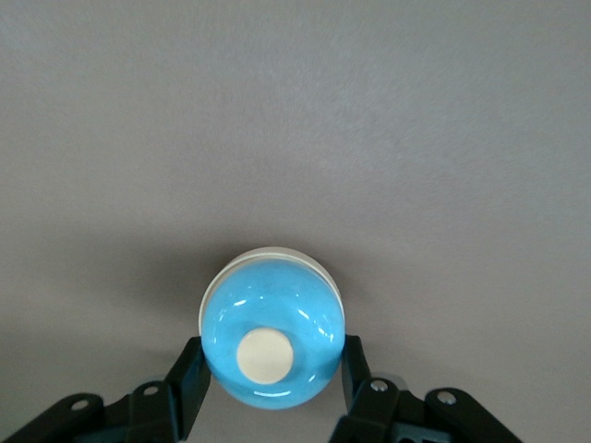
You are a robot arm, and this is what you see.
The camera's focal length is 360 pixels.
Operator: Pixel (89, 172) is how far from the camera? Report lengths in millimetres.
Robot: Approximately 164 mm
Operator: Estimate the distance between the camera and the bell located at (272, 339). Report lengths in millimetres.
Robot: Approximately 125 mm
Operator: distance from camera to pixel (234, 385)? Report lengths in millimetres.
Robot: Approximately 132 mm
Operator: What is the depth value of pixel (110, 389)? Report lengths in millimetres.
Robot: Approximately 174 mm
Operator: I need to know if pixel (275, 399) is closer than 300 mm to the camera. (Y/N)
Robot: Y
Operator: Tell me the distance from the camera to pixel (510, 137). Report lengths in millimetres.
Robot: Approximately 160 mm
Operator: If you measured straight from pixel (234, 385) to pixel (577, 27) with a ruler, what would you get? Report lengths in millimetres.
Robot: Approximately 207 mm
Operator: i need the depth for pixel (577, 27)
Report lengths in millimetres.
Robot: Approximately 155 mm
